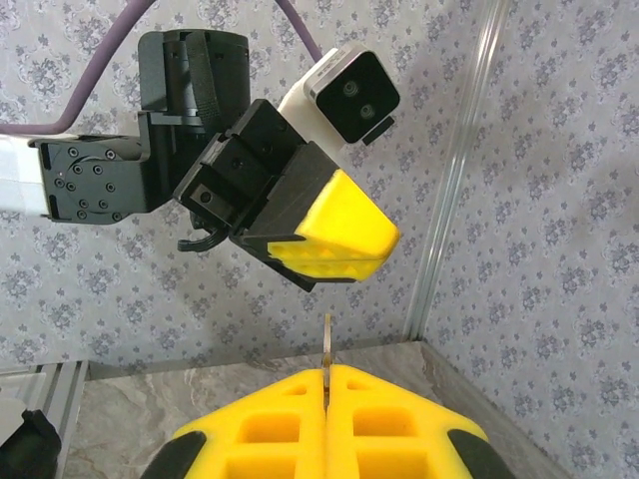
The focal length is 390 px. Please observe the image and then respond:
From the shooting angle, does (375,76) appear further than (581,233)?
No

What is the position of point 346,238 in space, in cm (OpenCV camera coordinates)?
(1.1, -0.1, 16.3)

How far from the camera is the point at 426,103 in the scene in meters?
0.802

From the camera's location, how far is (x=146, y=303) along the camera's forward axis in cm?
72.1

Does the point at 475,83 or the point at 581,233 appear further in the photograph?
the point at 475,83

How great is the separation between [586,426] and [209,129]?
72.4cm

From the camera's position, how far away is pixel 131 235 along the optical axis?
667 millimetres

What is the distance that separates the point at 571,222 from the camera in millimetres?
648

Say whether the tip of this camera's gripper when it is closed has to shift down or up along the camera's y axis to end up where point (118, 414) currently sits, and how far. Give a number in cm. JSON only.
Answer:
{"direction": "down", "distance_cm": 24.1}

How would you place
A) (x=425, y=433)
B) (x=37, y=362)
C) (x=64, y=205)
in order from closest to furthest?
(x=425, y=433) → (x=64, y=205) → (x=37, y=362)

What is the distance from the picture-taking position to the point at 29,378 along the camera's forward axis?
0.651m

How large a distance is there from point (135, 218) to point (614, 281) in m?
0.772

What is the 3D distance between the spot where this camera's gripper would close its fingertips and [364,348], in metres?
0.827

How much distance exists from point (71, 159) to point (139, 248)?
46.4cm

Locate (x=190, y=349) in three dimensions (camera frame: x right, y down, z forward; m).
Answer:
(-0.266, 0.224, 0.790)

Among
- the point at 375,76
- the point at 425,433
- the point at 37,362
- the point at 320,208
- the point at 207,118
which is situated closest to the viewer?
the point at 425,433

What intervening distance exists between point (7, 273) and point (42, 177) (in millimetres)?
489

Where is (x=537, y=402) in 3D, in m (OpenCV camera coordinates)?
(0.391, 0.294, 0.697)

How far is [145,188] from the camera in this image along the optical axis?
0.837ft

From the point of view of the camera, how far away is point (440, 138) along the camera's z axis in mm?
844

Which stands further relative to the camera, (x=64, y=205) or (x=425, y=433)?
(x=64, y=205)

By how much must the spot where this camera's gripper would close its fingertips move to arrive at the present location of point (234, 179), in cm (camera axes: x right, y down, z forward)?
(-4.5, -6.6, 10.3)

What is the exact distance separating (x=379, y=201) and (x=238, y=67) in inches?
24.18

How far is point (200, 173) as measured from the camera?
0.193 metres

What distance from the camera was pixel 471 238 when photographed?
2.784 ft

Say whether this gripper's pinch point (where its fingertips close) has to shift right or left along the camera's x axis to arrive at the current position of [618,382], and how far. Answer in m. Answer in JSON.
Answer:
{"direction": "right", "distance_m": 0.446}

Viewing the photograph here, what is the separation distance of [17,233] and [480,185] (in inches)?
33.44
